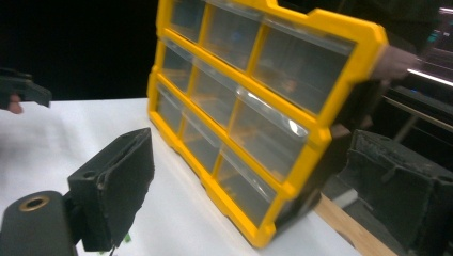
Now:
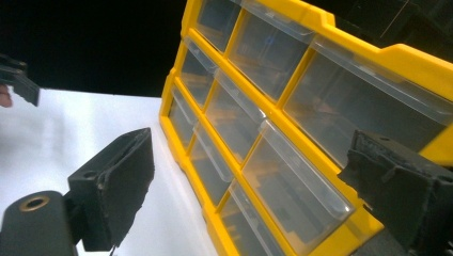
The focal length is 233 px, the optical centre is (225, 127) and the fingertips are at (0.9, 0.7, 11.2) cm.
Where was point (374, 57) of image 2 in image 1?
[305, 21]
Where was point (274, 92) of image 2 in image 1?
[243, 64]
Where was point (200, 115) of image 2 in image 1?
[185, 100]
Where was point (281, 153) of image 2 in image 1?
[255, 108]
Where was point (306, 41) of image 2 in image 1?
[259, 19]
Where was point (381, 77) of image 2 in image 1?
[312, 34]
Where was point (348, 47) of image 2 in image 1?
[288, 18]
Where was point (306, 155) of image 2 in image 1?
[273, 104]
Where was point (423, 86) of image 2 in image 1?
[336, 35]
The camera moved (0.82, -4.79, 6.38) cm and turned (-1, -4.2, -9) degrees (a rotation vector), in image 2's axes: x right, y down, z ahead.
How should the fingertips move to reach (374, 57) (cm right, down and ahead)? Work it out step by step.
Match in image 1: (305, 21)
Lens distortion: small
With the camera's turn undone = (305, 21) rotated by (1, 4.2, 9) degrees = (342, 28)
Parallax in x = 342 - 374 = -32 px
Pixels from centre = 342 - 225 = 117 px
Depth = (focal length · move right - pixels from centre · move ahead) / parallax = (233 · 0.82 - 117 · 6.38) / (-32) = (191.06 - 746.46) / (-32) = -555.4 / (-32) = 17.4 cm
Right of the camera = (x - centre x) · depth / focal length = (374 - 225) · 17.4 / 233 = 11.1 cm
Down from the camera = (y - centre y) · depth / focal length = (57 - 127) · 17.4 / 233 = -5.2 cm
Offset = (right, down, depth) - fingertips = (11.1, -5.2, 17.4) - (0.9, 0.7, 11.2) = (10.2, -5.9, 6.2) cm
Is that point where the fingertips would close? no
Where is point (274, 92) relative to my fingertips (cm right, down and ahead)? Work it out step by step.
Match in image 1: (243, 64)
Lens distortion: small
With the camera's turn undone = (243, 64) rotated by (1, 4.2, 9) degrees = (271, 64)
Parallax in y = 64 - 92 = -28 px
Pixels from centre = 64 - 127 = -63 px
Depth = (focal length · move down - pixels from centre · move ahead) / parallax = (233 · (-4.79) - (-63) · 6.38) / (-28) = (-1116.07 - (-401.94)) / (-28) = -714.13 / (-28) = 25.5 cm
Right of the camera = (x - centre x) · depth / focal length = (274 - 225) · 25.5 / 233 = 5.4 cm
Down from the camera = (y - centre y) · depth / focal length = (92 - 127) · 25.5 / 233 = -3.8 cm
Offset = (right, down, depth) - fingertips = (5.4, -3.8, 25.5) - (0.9, 0.7, 11.2) = (4.5, -4.5, 14.3) cm
Is that point where the fingertips would close? no
